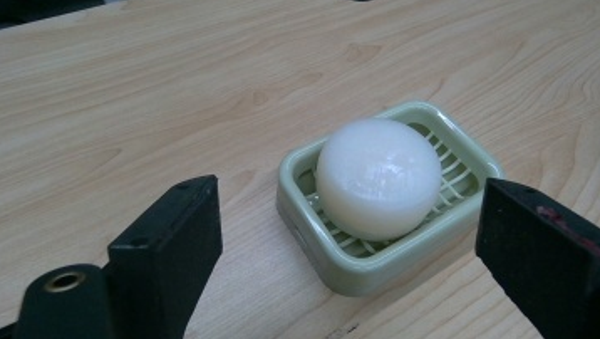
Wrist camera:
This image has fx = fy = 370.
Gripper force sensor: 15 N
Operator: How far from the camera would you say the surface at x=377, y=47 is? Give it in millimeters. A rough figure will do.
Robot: Roughly 327 millimeters.
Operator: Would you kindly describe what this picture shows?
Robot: A smooth, white, rounded object sits in a pale green slatted dish on a light wood-grain surface, between the two dark fingers of a gripper.
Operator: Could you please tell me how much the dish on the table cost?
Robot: The photo can't show its price.
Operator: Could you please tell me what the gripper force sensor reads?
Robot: It reads 15 N.
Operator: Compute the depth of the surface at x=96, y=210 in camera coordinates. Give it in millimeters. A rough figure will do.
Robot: Roughly 222 millimeters.
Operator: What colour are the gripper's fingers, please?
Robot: The gripper's fingers are black.
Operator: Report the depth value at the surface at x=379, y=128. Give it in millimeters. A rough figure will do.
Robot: Roughly 197 millimeters.
